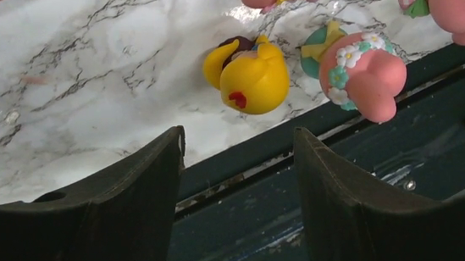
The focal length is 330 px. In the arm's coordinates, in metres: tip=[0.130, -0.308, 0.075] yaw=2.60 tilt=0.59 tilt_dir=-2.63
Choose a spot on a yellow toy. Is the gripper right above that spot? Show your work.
Yellow toy: at (246, 69)
Where the gripper would land: (209, 89)
Gap right in the picture ≈ 0.007 m
Gap up in the picture ≈ 0.027 m
Picture right, in the arm's axes = (cos(yaw), sin(yaw)) = (cos(2.60), sin(2.60)) = (-0.857, 0.516)
Picture up, in the arm's axes = (-sin(yaw), cos(yaw)) = (-0.516, -0.857)
Move = gap right · picture right + gap up · picture up = 0.007 · (-0.857, 0.516) + 0.027 · (-0.516, -0.857) = (-0.020, -0.020) m
Target = tip + move = (0.130, -0.308) + (-0.020, -0.020) = (0.110, -0.328) m
Length of the move = √((-0.020)² + (-0.020)²) = 0.028 m
Lined up (within 0.02 m)? 0.028 ≥ 0.02, so no
